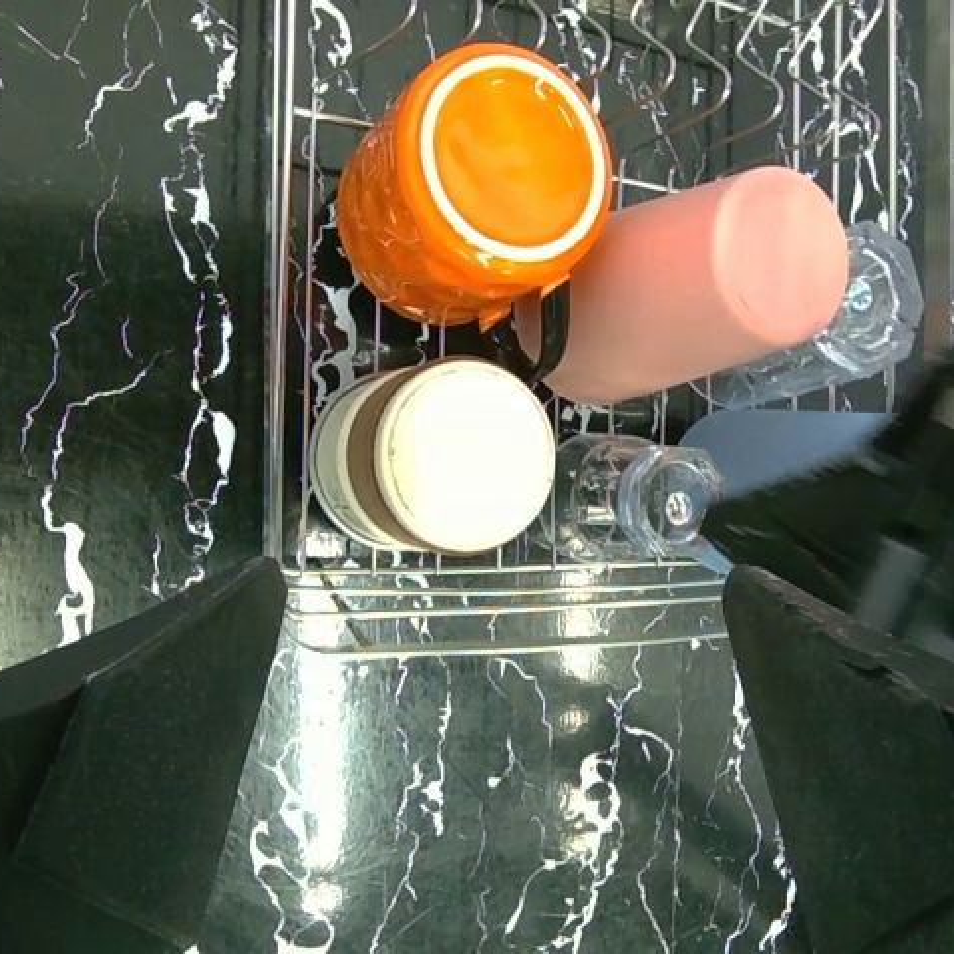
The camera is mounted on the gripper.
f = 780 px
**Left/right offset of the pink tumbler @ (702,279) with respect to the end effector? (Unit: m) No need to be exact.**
Something like 0.06m right.

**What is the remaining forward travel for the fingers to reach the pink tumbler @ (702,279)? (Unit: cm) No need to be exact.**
14cm.

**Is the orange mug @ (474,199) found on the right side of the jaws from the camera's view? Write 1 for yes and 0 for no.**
0

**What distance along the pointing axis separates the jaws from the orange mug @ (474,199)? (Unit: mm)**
Approximately 160mm.

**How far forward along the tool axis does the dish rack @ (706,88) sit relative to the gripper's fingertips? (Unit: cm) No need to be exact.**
About 38cm along the axis.

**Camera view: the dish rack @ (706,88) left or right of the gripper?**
Pretty sure it's right.

